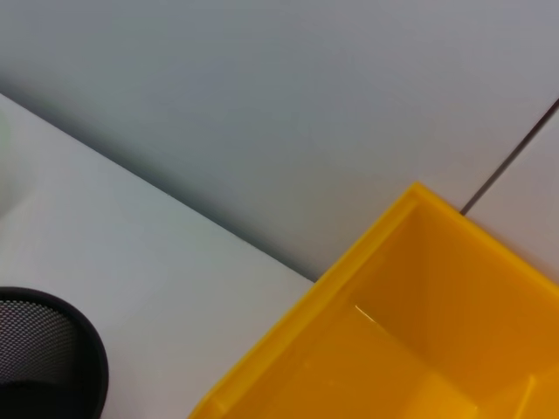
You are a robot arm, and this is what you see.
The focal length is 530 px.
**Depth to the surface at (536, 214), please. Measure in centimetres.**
30.3 cm.

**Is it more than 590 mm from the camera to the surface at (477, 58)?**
No.

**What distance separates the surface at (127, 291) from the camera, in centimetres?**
35.0 cm.

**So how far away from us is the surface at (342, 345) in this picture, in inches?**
14.5 in.

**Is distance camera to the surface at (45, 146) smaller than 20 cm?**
No.

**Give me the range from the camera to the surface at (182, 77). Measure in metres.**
0.342 m.

